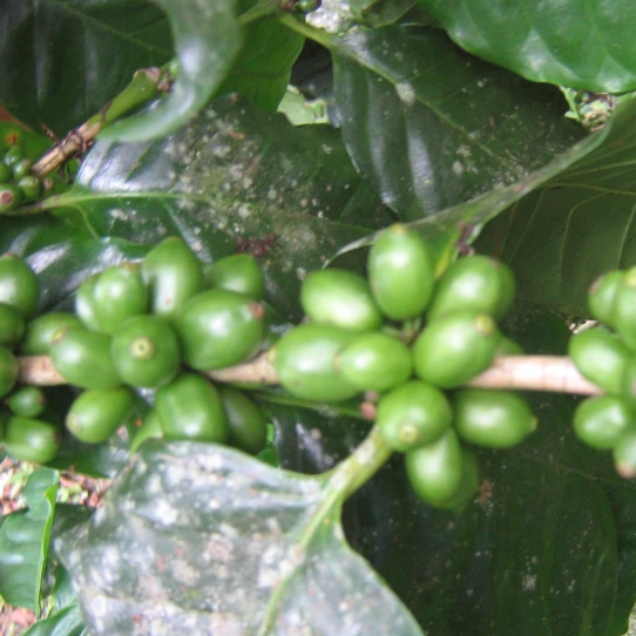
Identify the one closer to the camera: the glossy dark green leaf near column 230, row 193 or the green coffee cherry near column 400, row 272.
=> the green coffee cherry
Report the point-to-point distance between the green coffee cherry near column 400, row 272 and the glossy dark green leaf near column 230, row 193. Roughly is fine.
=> 8cm
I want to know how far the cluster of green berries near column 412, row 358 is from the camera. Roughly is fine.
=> 16cm
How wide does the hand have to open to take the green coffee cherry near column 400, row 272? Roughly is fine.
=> 1cm
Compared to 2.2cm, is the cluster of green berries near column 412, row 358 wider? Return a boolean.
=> true
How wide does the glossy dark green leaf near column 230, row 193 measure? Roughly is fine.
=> 5cm
